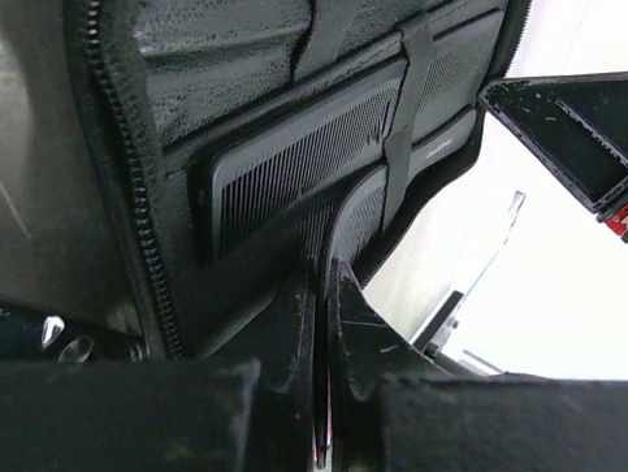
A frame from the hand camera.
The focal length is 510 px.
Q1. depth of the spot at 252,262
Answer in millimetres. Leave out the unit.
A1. 124

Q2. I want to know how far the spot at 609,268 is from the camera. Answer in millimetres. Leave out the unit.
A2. 636

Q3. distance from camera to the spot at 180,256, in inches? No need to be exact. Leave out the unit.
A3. 4

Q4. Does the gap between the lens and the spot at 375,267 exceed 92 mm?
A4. Yes

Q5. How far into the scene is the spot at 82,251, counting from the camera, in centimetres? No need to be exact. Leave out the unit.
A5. 10

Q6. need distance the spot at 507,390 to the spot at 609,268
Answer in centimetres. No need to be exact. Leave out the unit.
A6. 70

